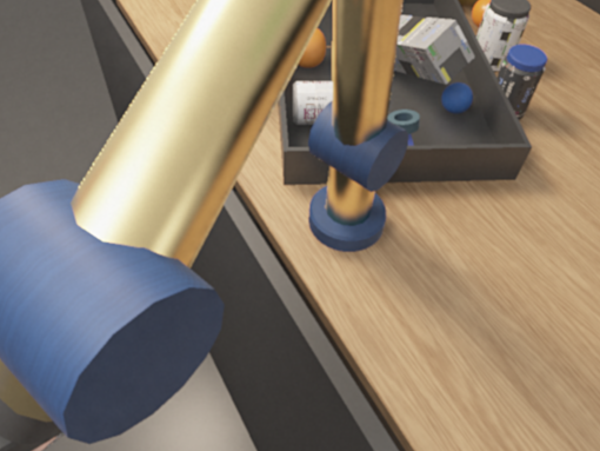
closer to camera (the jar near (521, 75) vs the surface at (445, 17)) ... jar near (521, 75)
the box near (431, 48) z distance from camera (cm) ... 85
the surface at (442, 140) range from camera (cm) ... 93
